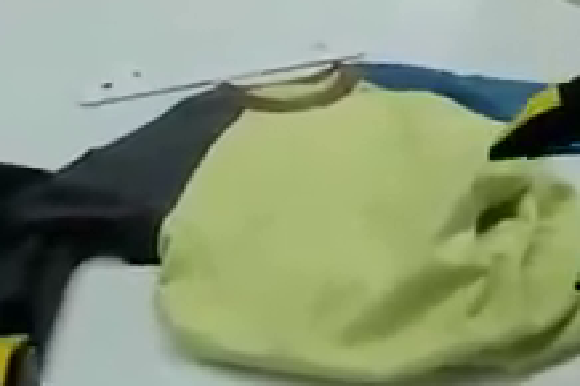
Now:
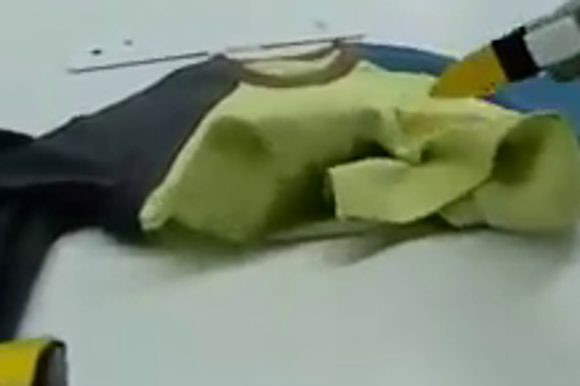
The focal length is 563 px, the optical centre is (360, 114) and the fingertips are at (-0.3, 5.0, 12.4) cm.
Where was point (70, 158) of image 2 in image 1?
[86, 190]
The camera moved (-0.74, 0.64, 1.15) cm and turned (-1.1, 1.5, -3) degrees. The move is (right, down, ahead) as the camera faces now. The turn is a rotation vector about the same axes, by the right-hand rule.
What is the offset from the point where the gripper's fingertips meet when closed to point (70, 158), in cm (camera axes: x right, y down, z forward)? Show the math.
In image 1: (86, 190)
Lens distortion: too large to triangulate
Depth ≈ 30.7 cm
Right of the camera ≈ -17.6 cm
Down from the camera ≈ 2.7 cm
From the fingertips = (right, down, depth) − fingertips = (-17.6, 2.7, 30.7) − (-0.3, 5.0, 12.4) = (-17.3, -2.3, 18.3) cm
Would the fingertips close on that exact spot? no
